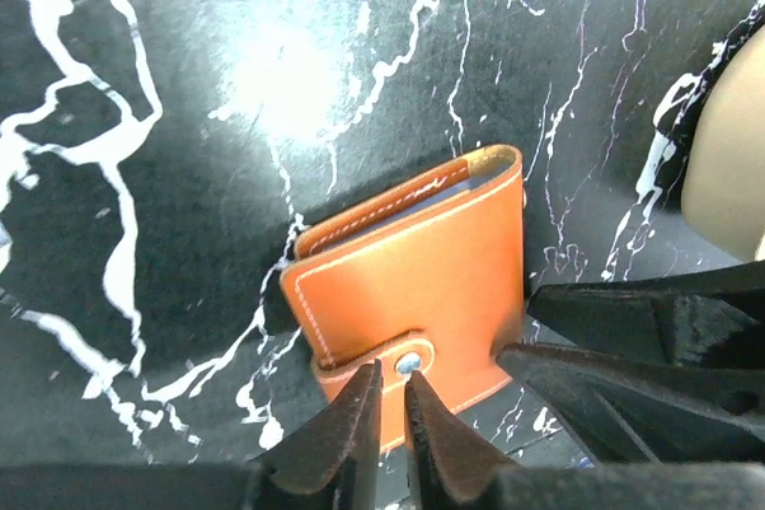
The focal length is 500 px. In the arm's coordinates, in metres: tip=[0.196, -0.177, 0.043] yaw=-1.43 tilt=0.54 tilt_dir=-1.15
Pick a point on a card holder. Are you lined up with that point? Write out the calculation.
Card holder: at (404, 280)
Where the gripper would land: (372, 346)
Offset right in the picture ≈ 0.010 m
Offset up in the picture ≈ 0.023 m
Picture right, in the arm's axes = (cos(yaw), sin(yaw)) = (cos(-1.43), sin(-1.43)) = (0.140, -0.990)
Picture up, in the arm's axes = (-sin(yaw), cos(yaw)) = (0.990, 0.140)
Move = offset right × picture right + offset up × picture up = 0.010 × (0.140, -0.990) + 0.023 × (0.990, 0.140) = (0.024, -0.007) m
New position = tip + move = (0.196, -0.177) + (0.024, -0.007) = (0.220, -0.184) m
Length of the move = √(0.024² + (-0.007)²) = 0.025 m
Lined up (within 0.02 m)? 0.025 ≥ 0.02, so no
